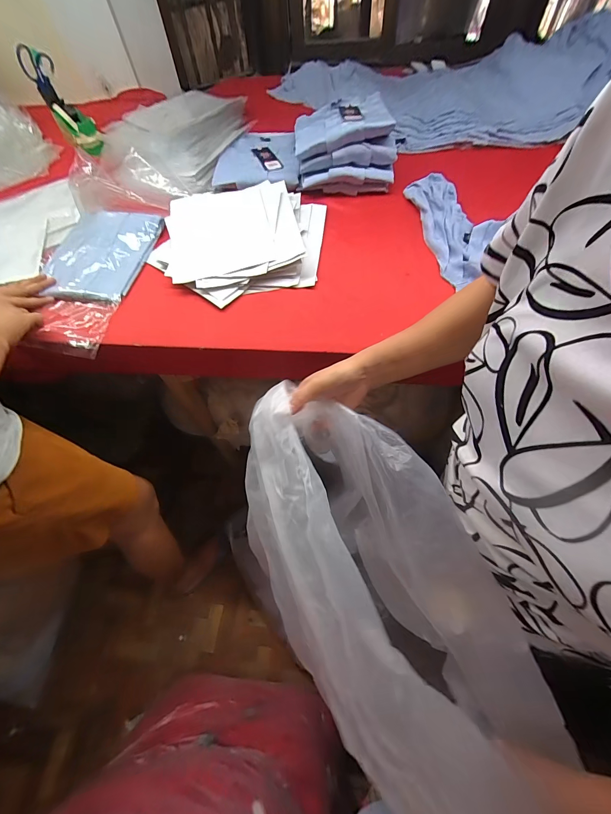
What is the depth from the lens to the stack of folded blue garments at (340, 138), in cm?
72.6
